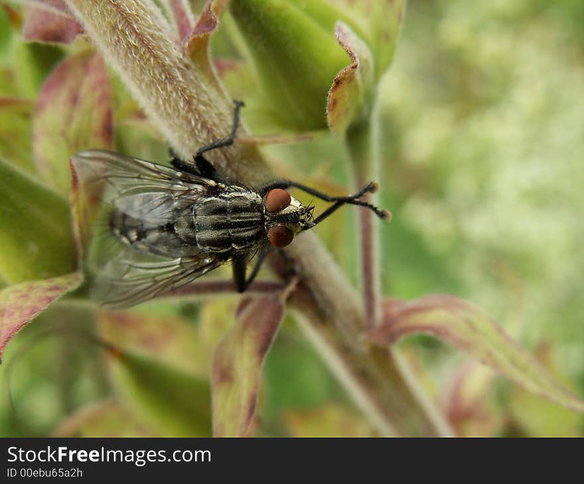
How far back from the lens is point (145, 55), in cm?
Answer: 5.0 centimetres from the camera.
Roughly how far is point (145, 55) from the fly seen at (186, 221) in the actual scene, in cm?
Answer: Straight line: 1.1 centimetres.
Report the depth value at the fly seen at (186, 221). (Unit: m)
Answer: The fly seen at (186, 221) sits about 0.057 metres away.
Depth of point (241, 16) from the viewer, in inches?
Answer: 2.0 inches from the camera.
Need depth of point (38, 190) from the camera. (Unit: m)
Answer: I'd say 0.053 metres.
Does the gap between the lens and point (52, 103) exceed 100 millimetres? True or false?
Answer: false
